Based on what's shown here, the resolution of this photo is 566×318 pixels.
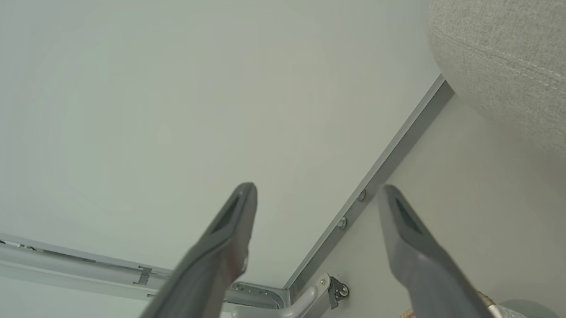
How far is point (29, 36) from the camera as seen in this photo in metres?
0.52

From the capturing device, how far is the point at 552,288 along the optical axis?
0.38 m

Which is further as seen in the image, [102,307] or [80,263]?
[80,263]

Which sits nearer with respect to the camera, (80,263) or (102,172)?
(102,172)

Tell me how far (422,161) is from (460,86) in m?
0.42

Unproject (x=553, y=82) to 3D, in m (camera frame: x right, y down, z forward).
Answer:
(0.168, -0.048, 0.175)

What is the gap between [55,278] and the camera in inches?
26.82

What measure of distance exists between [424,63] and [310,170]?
1.116 feet

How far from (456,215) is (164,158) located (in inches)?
23.98

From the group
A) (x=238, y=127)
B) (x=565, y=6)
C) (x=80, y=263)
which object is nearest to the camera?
(x=565, y=6)

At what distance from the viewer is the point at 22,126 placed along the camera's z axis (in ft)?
1.95

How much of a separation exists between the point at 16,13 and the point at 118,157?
0.950 ft

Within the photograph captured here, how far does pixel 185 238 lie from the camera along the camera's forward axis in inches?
31.48

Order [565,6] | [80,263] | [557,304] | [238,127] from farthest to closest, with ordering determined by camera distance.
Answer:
[80,263] > [238,127] > [557,304] > [565,6]

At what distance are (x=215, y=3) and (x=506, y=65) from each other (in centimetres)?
46.4

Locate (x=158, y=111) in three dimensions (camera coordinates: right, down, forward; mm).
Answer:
(-242, -93, 616)

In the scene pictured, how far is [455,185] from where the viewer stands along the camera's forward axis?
0.59m

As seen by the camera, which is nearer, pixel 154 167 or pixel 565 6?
pixel 565 6

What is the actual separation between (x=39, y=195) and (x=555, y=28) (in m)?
0.87

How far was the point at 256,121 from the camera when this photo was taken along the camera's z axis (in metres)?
0.65

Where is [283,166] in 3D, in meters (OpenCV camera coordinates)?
(0.002, 0.018, 0.714)

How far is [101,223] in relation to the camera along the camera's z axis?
0.74m

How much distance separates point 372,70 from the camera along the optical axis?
61.2 centimetres
